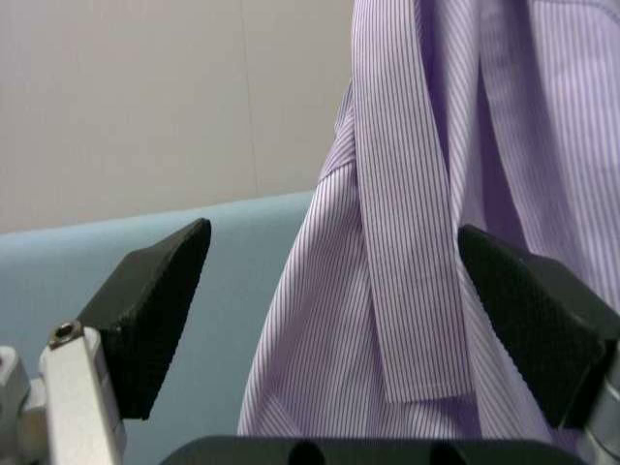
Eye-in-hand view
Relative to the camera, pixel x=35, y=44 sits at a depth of 63 cm.
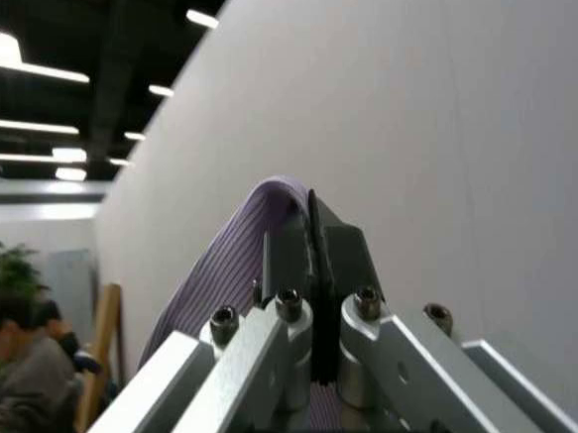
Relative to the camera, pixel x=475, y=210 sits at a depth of 69 cm.
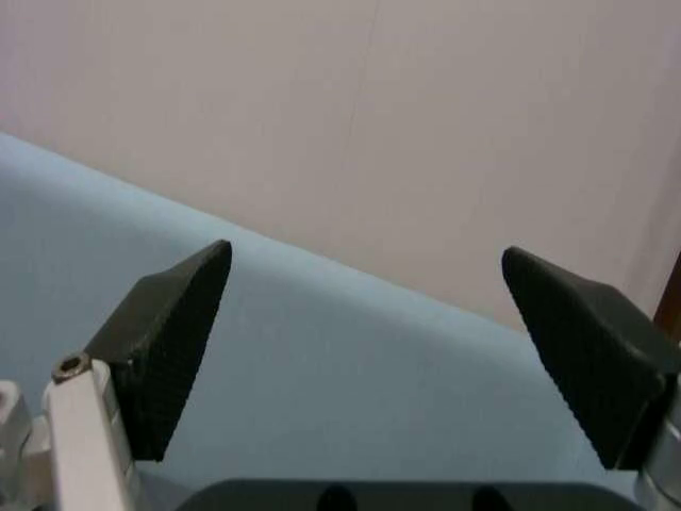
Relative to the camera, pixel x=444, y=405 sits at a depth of 67 cm.
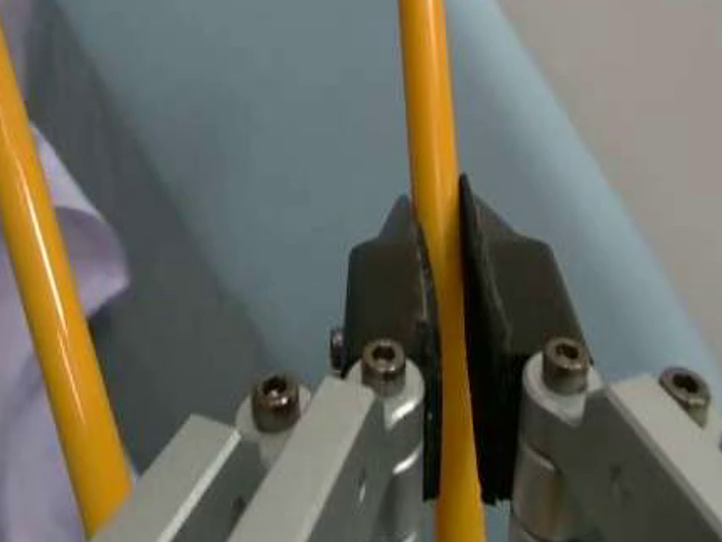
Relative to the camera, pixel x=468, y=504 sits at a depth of 12 cm.
